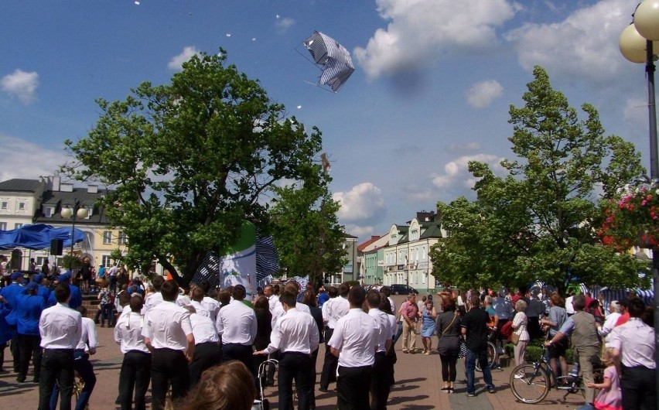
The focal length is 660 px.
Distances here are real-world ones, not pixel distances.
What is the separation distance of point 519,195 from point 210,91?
12.0m

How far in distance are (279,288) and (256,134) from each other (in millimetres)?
8573

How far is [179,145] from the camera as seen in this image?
24.4 metres

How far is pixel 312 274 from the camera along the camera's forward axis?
52.1 metres

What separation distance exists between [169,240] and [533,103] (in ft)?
43.8

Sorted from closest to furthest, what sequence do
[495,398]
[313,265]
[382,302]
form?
[382,302], [495,398], [313,265]

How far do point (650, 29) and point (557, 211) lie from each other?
1440cm

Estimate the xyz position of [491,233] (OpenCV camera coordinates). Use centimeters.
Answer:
(499, 87, 2041)

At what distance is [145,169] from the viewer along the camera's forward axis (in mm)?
24797

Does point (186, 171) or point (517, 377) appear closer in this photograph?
point (517, 377)

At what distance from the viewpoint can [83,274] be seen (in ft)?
96.6

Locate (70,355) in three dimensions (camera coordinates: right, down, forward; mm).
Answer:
(-3283, 1909, 8414)

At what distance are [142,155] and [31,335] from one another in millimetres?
12789

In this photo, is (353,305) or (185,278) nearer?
(353,305)

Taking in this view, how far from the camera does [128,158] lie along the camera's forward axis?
2472cm

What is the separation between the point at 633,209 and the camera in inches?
267

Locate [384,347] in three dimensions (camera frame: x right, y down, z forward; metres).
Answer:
(0.75, 1.97, 9.17)

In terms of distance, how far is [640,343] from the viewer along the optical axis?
284 inches

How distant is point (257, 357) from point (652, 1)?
27.0 feet

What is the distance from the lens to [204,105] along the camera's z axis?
80.9ft

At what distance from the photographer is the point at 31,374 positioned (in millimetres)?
13867

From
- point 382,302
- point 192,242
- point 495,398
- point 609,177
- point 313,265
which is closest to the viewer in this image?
point 382,302
